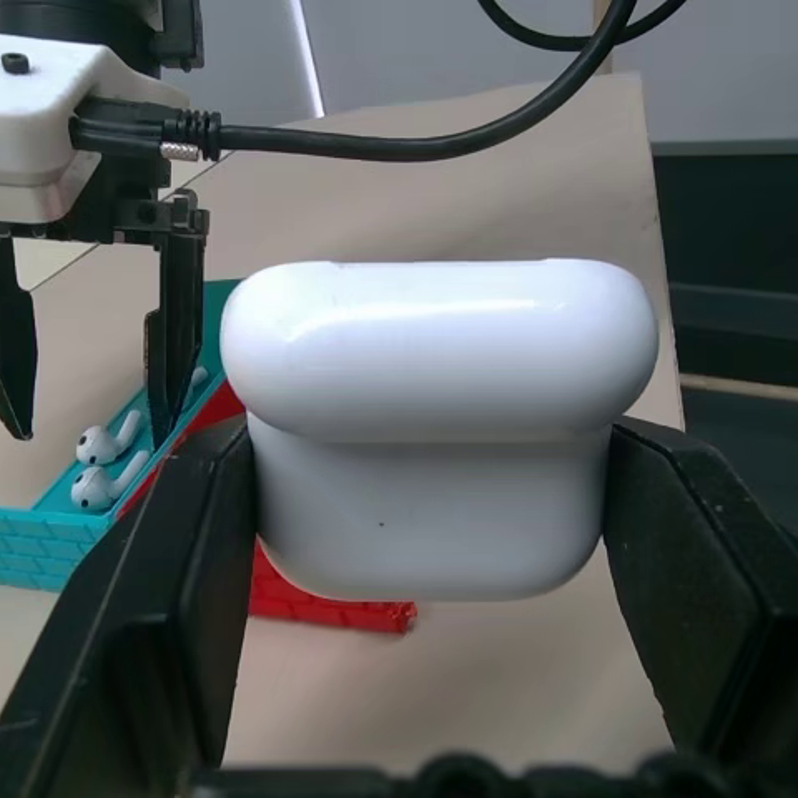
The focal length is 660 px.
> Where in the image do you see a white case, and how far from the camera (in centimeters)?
(438, 424), 7 cm
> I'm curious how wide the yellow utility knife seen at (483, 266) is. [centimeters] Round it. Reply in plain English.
This photo doesn't show any yellow utility knife.
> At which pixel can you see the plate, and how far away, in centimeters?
I don't see the plate anywhere in the frame.
